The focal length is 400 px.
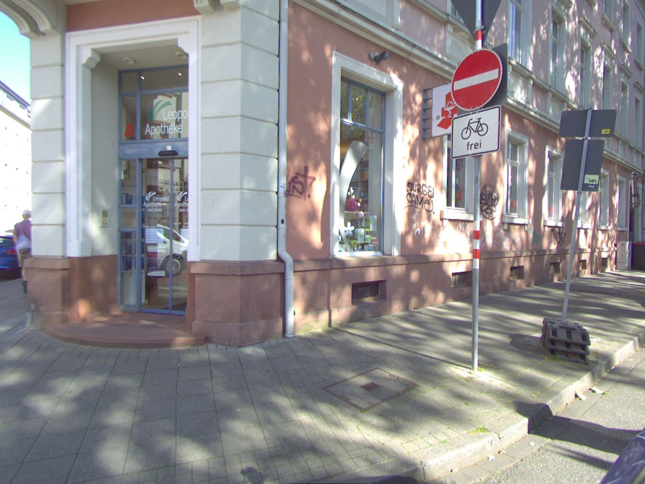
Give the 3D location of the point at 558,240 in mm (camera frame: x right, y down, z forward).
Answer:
(6684, -48, 11226)

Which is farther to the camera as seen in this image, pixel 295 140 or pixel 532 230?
pixel 532 230

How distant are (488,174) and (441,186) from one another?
1.83 metres

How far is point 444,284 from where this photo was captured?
24.2 ft

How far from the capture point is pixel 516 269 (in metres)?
9.73

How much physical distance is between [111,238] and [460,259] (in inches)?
238

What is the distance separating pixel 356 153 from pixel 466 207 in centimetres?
324

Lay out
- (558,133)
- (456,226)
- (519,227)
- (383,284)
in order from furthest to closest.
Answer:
(558,133) > (519,227) > (456,226) > (383,284)

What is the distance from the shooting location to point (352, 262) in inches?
225

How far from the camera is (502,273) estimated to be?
8.87 meters

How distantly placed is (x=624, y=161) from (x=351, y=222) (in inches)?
588

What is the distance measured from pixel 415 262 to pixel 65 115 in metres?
5.50

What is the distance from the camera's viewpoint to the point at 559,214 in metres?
11.5

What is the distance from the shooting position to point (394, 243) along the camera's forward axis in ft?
21.4

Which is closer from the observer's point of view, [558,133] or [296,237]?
[296,237]

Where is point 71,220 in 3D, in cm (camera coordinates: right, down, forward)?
(-329, -28, 530)

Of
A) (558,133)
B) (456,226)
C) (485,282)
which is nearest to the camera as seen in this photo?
(456,226)

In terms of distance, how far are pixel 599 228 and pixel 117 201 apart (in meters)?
14.9

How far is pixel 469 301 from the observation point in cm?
742

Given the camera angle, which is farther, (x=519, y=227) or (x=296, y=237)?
(x=519, y=227)

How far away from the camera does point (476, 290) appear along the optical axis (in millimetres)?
8062

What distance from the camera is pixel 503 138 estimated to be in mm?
3844

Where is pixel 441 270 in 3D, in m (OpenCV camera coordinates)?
(2.17, 0.50, 7.27)
